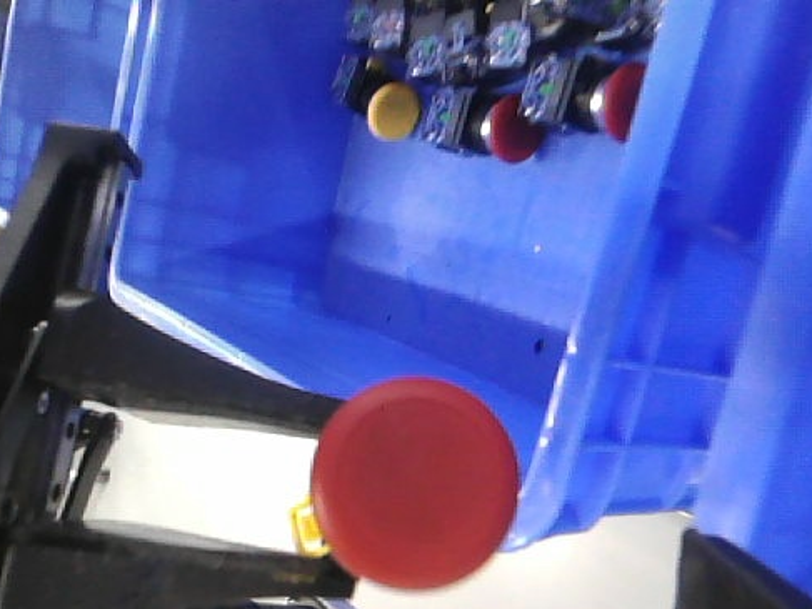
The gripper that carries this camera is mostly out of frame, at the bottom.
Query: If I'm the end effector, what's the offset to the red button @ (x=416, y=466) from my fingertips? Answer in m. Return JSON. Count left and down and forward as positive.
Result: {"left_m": 0.002, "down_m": -0.010, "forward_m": 0.025}
